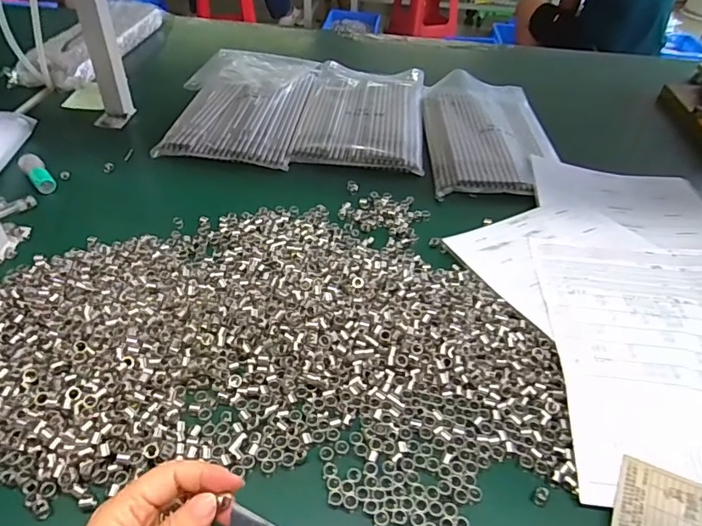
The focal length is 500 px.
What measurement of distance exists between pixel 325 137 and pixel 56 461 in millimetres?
520

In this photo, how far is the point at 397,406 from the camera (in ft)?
1.328

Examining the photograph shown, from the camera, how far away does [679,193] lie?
0.673m

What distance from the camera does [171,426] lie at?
381 mm

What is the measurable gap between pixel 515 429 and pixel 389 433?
0.100 m

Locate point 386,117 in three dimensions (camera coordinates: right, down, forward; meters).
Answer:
(0.054, -0.224, 0.774)

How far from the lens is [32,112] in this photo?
780mm

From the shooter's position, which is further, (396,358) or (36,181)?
(36,181)

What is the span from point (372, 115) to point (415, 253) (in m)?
0.314

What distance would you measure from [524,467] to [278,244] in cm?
32.3

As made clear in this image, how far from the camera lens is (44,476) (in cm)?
34.8

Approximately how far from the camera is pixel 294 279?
48.6 cm

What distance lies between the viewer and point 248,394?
0.407 metres

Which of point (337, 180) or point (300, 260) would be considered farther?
point (337, 180)

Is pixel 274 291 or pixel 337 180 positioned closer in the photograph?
pixel 274 291

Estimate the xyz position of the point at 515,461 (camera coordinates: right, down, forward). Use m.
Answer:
(0.125, 0.150, 0.380)

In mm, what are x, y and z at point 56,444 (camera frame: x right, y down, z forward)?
(-212, 130, 361)

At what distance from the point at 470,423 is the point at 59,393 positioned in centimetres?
32.3

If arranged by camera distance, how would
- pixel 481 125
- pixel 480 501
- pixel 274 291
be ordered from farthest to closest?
pixel 481 125
pixel 274 291
pixel 480 501

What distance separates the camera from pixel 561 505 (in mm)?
358

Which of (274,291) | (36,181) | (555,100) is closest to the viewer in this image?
(274,291)

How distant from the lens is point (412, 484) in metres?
0.359
